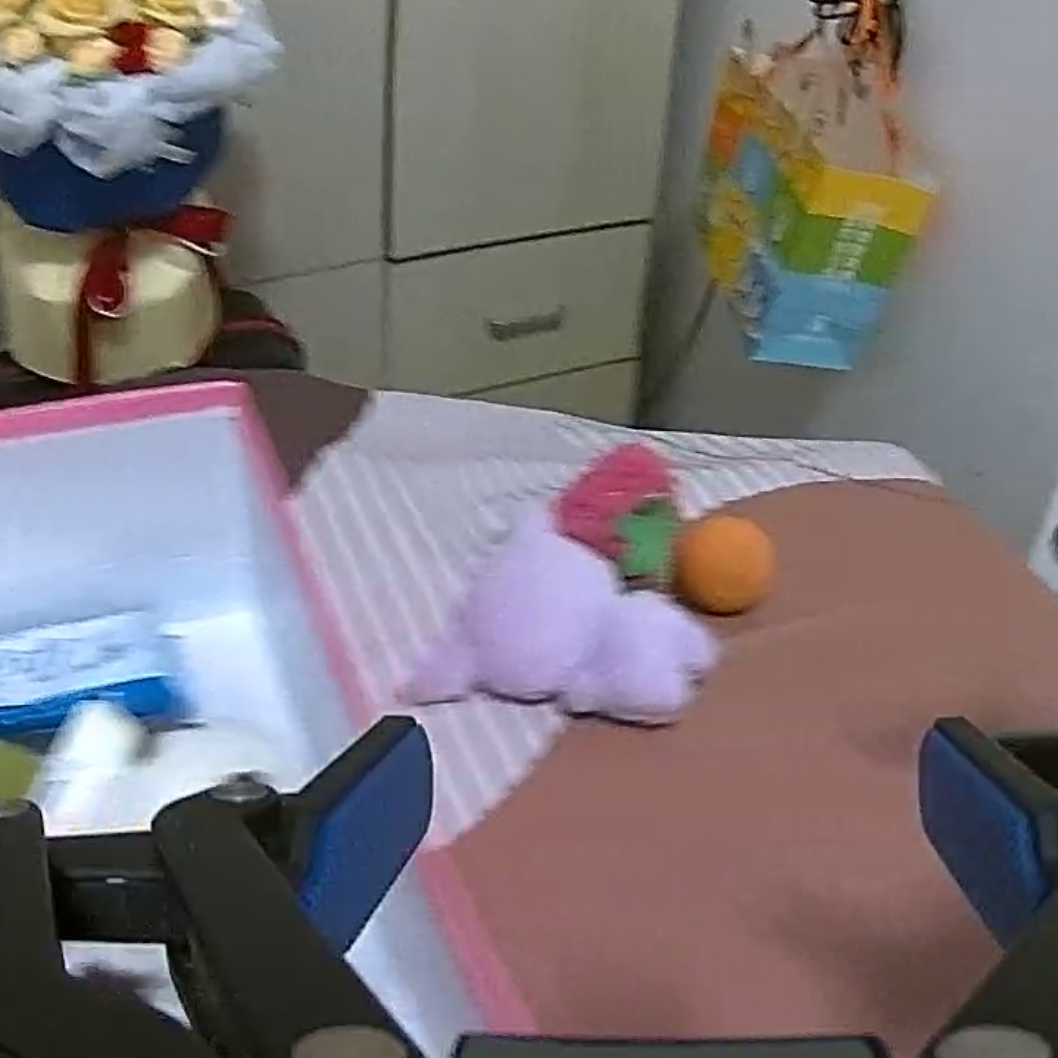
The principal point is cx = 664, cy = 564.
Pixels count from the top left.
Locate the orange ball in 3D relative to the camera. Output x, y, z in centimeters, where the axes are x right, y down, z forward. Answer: [2.6, 3.4, 47.6]
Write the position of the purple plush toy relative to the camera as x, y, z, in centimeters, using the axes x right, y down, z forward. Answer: [-4.3, 5.6, 41.6]
